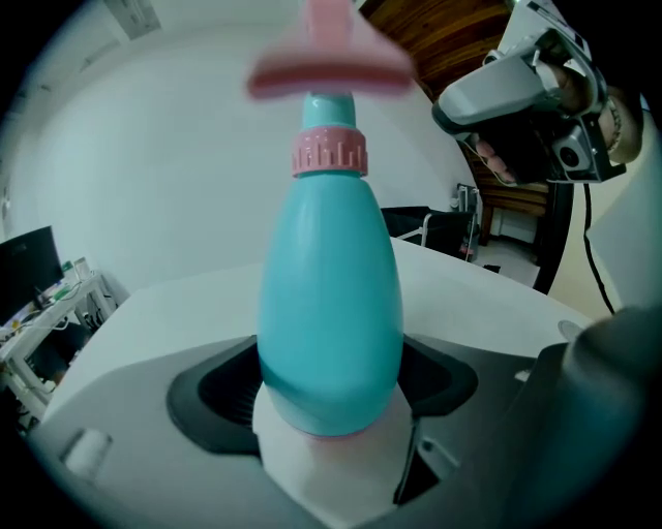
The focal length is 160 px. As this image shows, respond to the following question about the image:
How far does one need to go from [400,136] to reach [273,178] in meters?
1.114

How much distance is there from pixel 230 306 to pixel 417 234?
2.923ft

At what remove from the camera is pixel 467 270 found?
0.256 meters

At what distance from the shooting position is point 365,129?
0.926m

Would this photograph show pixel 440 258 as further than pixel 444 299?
Yes

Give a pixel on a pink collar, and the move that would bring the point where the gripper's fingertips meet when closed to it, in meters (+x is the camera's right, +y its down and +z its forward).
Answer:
(328,153), offset (-0.009, -0.095, -0.057)

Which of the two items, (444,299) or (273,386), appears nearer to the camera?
(273,386)

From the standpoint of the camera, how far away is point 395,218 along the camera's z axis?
0.938 meters

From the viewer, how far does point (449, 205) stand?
155.1 centimetres

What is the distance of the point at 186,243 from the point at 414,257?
1.159 meters

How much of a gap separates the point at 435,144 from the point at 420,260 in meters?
1.772

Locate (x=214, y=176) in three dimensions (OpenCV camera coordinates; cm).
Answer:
(-65.9, -49.1, 70.2)

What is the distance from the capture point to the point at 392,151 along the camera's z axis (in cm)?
106.4

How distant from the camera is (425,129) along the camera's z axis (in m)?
1.112

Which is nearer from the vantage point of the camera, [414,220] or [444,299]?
[444,299]

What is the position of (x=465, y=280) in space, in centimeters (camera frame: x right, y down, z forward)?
(24.7, 3.4, 23.0)

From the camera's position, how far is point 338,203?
54 millimetres

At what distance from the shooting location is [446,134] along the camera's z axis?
1.231 meters
